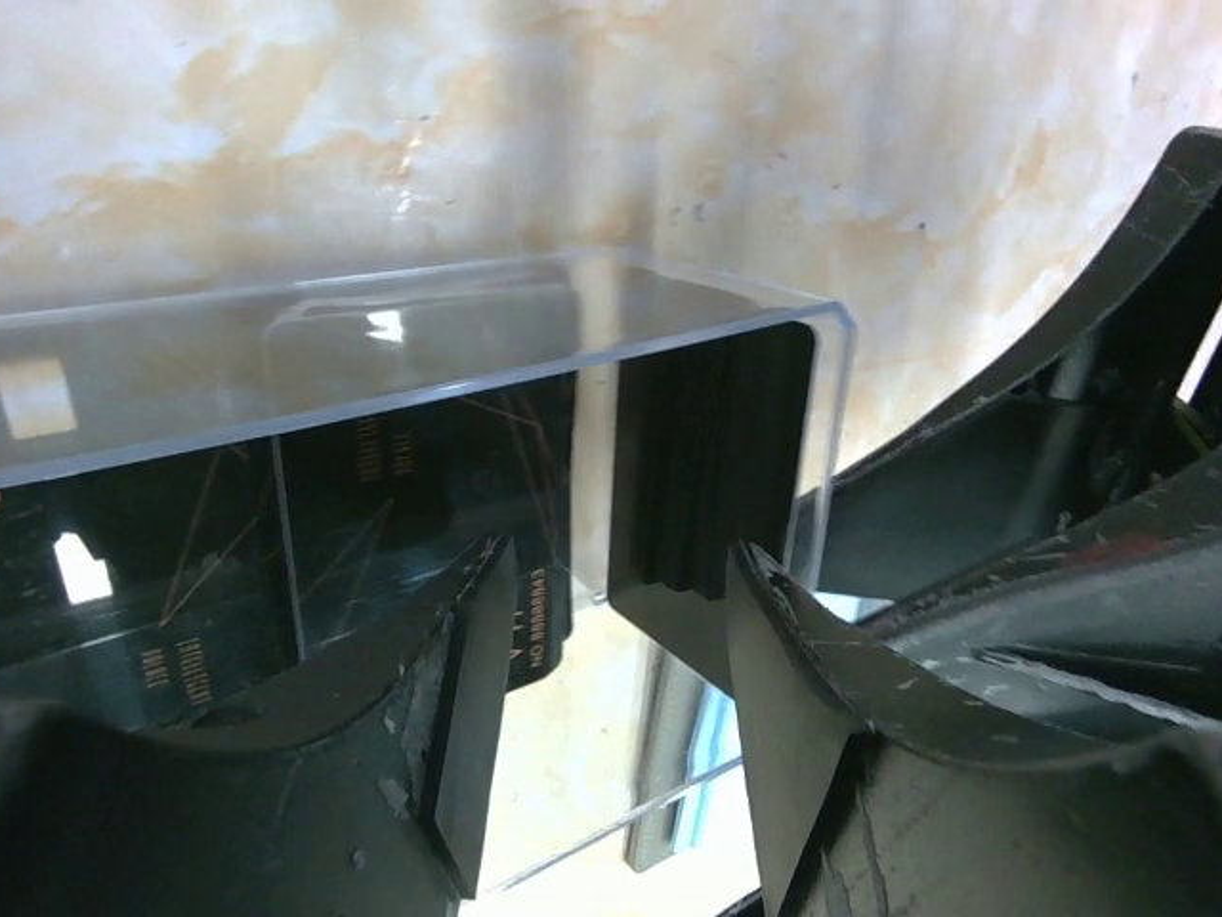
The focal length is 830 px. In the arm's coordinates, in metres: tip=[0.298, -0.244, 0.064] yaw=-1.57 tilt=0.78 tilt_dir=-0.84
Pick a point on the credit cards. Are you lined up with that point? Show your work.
Credit cards: at (692, 459)
Spot straight below the gripper: (522, 502)
Offset right in the picture: about 0.031 m
Offset up in the picture: about 0.009 m
Picture right, in the arm's axes = (cos(yaw), sin(yaw)) = (cos(-1.57), sin(-1.57)) = (0.001, -1.000)
Picture up, in the arm's axes = (-sin(yaw), cos(yaw)) = (1.000, 0.001)
Move = offset right * picture right + offset up * picture up = 0.031 * (0.001, -1.000) + 0.009 * (1.000, 0.001) = (0.009, -0.031) m
Goal = tip + move = (0.298, -0.244) + (0.009, -0.031) = (0.307, -0.275) m
Length of the move = sqrt(0.009^2 + (-0.031)^2) = 0.032 m
Lined up (within 0.02 m)? 0.032 >= 0.02, so no
